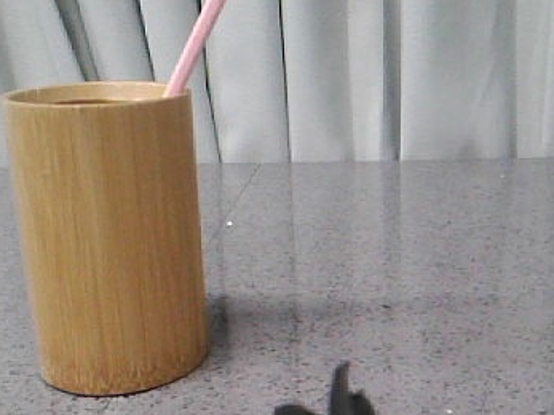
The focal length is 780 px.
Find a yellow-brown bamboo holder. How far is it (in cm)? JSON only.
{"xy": [102, 169], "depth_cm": 32.2}
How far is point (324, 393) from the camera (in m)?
0.350
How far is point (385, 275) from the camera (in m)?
0.485
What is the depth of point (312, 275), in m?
0.490
